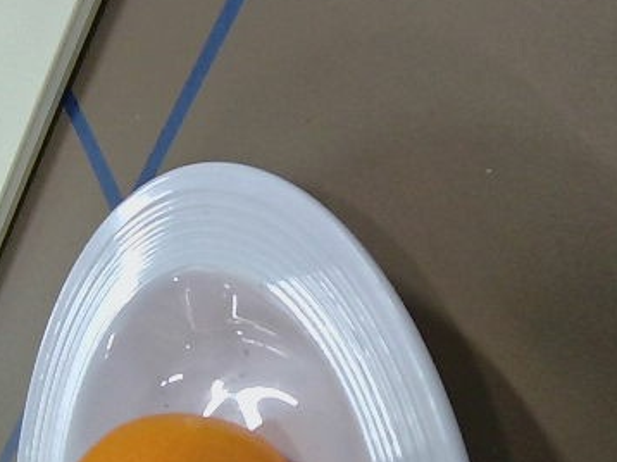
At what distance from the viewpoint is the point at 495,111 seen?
191 millimetres

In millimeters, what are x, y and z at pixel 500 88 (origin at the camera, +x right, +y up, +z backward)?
(46, 34, -191)

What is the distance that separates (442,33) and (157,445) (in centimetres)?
13.1

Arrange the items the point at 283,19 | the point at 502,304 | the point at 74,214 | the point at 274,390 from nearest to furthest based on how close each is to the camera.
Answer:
the point at 502,304 < the point at 274,390 < the point at 283,19 < the point at 74,214

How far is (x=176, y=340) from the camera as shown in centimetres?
25.5

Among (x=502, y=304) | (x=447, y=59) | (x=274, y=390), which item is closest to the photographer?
(x=502, y=304)

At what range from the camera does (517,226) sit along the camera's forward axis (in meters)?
0.183

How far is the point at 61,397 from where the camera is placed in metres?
0.287

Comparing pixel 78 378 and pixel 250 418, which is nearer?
pixel 250 418

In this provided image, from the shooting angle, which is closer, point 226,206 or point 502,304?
point 502,304

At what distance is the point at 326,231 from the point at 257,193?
0.030 m

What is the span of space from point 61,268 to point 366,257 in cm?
24.8

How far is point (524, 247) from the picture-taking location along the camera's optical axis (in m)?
0.181

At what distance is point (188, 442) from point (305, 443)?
0.106ft

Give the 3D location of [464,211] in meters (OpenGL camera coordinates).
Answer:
(0.039, 0.005, -0.196)

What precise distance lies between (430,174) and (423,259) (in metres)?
0.022

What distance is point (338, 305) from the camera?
0.584 feet

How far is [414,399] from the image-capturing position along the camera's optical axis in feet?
0.512

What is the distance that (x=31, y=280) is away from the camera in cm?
40.7

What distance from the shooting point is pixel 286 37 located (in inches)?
10.21

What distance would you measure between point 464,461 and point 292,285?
65mm

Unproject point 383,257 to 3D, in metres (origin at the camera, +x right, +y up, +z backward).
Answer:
(0.020, -0.007, -0.215)

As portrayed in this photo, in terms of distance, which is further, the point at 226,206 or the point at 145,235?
the point at 145,235
